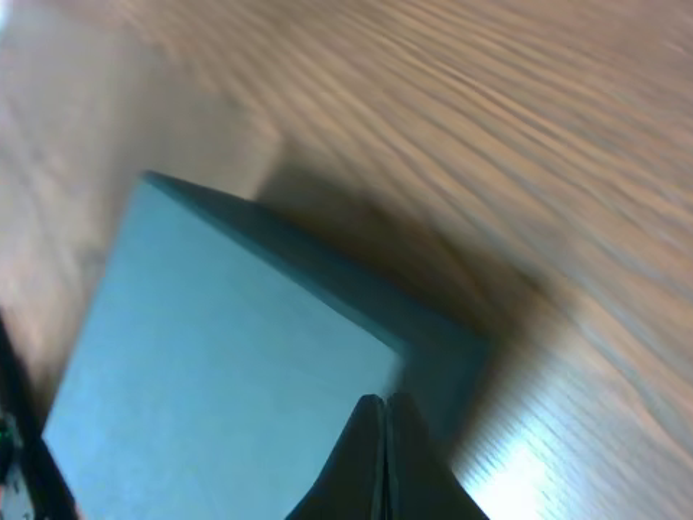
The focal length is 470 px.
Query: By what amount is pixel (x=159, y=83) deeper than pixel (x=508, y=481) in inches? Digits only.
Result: 8.9
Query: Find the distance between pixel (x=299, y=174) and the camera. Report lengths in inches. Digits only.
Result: 12.4
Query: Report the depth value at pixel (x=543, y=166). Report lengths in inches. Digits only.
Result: 8.6
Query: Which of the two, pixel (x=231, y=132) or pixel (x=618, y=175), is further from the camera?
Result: pixel (x=231, y=132)
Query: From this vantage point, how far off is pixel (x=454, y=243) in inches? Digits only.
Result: 9.5
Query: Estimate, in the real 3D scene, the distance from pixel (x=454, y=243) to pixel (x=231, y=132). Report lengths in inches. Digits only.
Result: 8.2
